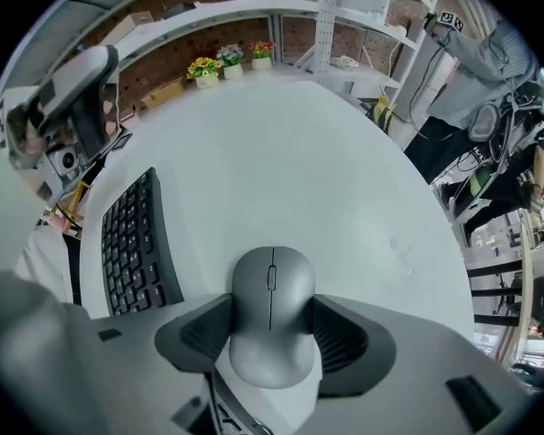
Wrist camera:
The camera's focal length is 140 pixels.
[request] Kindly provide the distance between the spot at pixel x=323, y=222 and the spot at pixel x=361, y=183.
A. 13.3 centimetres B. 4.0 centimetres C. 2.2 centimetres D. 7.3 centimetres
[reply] D
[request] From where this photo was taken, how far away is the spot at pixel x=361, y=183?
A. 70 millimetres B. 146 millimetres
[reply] B
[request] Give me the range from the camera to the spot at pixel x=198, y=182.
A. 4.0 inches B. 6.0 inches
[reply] B
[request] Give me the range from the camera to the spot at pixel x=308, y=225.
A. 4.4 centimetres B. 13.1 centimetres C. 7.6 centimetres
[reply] B
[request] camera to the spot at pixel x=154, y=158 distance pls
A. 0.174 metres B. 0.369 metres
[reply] A
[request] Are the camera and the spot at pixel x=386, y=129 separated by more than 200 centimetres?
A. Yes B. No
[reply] B
